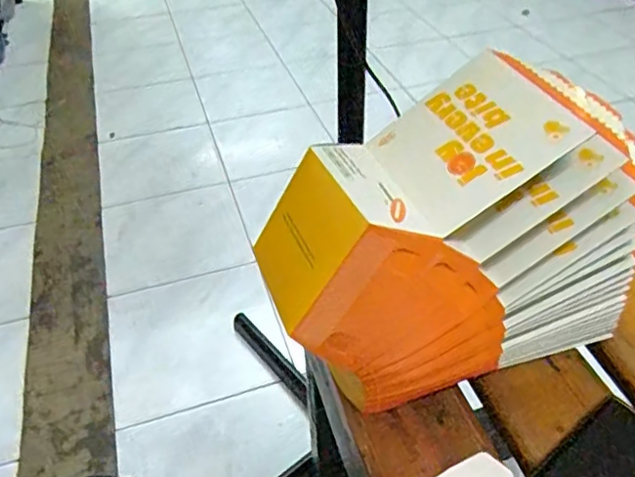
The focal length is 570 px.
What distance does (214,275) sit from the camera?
1.180 meters

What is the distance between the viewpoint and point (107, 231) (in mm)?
1286

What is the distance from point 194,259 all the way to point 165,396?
13.36 inches

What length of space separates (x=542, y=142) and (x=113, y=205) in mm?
1206

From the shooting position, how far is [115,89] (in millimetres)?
1657

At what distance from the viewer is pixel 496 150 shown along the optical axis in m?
0.346

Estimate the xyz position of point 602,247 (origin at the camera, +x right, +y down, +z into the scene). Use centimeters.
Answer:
(19.3, 0.6, 38.1)

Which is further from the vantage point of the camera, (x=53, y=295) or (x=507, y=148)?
(x=53, y=295)

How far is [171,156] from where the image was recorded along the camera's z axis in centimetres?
153.8

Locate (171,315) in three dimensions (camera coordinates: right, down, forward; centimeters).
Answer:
(-27.4, 14.4, 108.8)

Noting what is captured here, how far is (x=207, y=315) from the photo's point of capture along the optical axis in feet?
3.554

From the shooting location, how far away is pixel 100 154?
1.510 meters

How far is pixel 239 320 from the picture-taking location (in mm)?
1067

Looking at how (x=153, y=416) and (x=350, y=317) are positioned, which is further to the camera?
(x=153, y=416)

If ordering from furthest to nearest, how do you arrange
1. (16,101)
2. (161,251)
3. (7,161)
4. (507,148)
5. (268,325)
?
(16,101), (7,161), (161,251), (268,325), (507,148)

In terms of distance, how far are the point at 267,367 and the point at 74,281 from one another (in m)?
0.447

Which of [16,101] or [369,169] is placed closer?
[369,169]

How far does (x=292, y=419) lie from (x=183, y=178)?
0.766 m

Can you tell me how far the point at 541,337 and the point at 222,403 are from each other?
0.639 meters

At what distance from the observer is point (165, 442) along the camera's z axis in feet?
2.980

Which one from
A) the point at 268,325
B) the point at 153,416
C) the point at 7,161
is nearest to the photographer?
the point at 153,416

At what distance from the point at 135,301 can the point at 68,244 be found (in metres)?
0.240

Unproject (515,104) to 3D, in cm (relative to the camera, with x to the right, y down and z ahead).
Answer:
(12.4, -8.4, 35.3)
